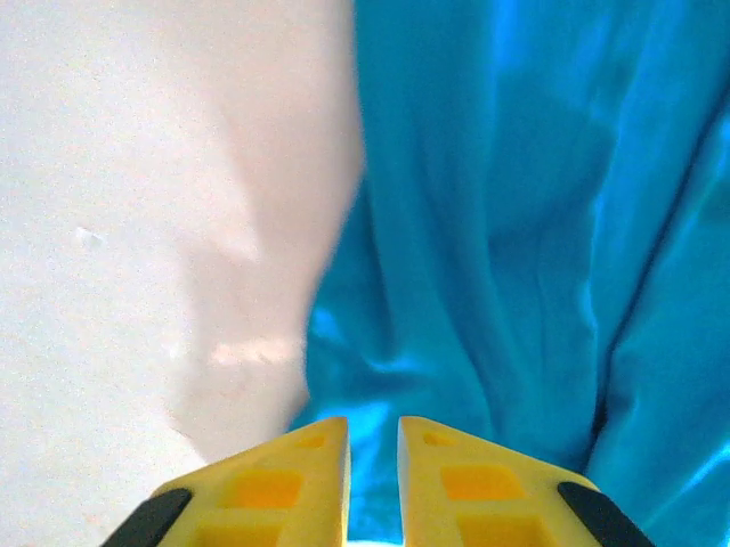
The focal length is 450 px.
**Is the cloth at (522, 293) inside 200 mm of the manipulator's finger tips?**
yes

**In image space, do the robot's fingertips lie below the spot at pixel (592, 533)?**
no

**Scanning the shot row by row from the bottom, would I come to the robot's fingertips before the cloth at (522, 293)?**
yes

